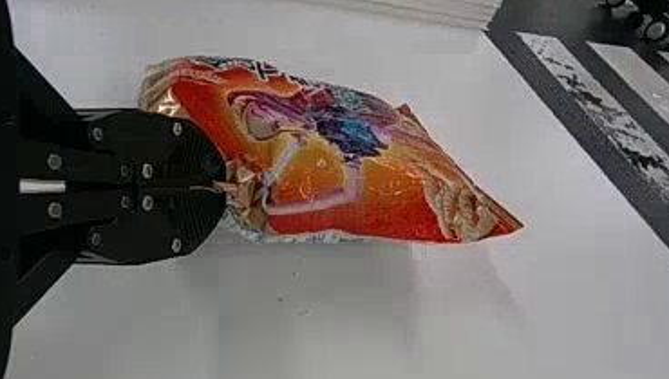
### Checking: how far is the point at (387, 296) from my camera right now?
25.8 cm

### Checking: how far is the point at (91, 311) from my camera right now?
20.4 cm

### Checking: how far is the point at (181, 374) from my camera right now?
19.8 cm

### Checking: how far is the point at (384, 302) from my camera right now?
25.5 cm

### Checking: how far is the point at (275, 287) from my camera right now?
24.0 cm

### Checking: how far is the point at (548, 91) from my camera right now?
215.7 cm

